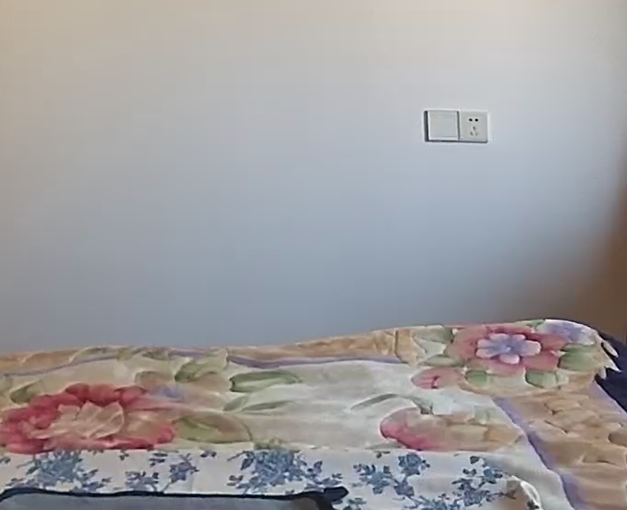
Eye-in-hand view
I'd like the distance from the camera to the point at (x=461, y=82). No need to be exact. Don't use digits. One hundred seventy-eight centimetres.
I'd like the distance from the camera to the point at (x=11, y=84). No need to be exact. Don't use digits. One hundred seventy-six centimetres.
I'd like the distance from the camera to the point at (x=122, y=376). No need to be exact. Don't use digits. Ninety-nine centimetres.
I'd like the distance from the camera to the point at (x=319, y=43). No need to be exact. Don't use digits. One hundred seventy-seven centimetres.
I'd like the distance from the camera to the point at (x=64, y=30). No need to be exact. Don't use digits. One hundred seventy-five centimetres.
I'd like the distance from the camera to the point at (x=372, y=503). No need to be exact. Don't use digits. Fifty-six centimetres.
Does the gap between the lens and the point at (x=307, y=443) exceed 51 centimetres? Yes.
